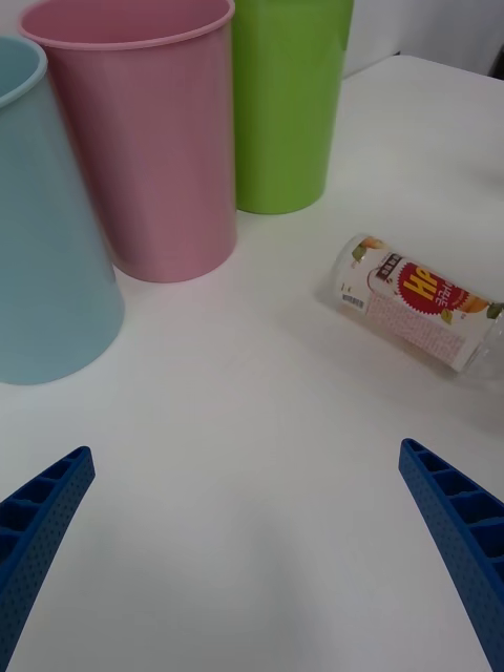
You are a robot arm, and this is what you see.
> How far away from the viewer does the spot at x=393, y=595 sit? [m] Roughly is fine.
0.26 m
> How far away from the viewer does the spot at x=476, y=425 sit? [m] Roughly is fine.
0.33 m
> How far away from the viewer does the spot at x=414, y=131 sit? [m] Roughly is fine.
0.59 m
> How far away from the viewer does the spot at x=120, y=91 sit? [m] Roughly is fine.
0.26 m
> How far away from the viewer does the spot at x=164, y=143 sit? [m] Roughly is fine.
0.30 m
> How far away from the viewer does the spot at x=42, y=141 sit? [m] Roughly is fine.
0.23 m
